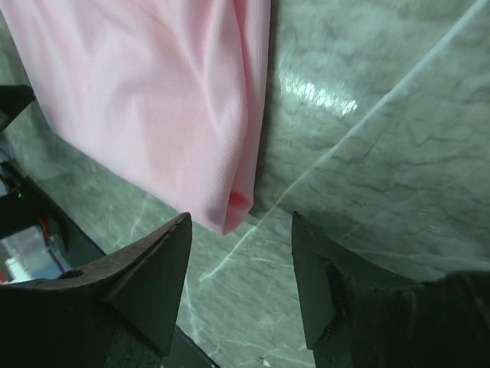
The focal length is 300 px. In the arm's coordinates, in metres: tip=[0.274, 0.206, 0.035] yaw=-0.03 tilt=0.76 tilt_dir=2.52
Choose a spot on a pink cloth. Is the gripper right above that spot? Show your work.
Pink cloth: pixel (151, 84)
Going straight down, the gripper lands at: (266, 201)
Offset right in the picture ≈ -0.062 m
Offset up in the picture ≈ 0.058 m
Picture right, in the arm's axes = (cos(yaw), sin(yaw)) = (cos(-0.03), sin(-0.03)) = (1.000, -0.030)
Picture up, in the arm's axes = (-sin(yaw), cos(yaw)) = (0.030, 1.000)
Move = offset right × picture right + offset up × picture up = -0.062 × (1.000, -0.030) + 0.058 × (0.030, 1.000) = (-0.060, 0.060) m
Goal = tip + move = (0.274, 0.206) + (-0.060, 0.060) = (0.214, 0.266) m
Length of the move = √((-0.060)² + 0.060²) = 0.085 m
Lined up (within 0.02 m)? 0.085 ≥ 0.02, so no
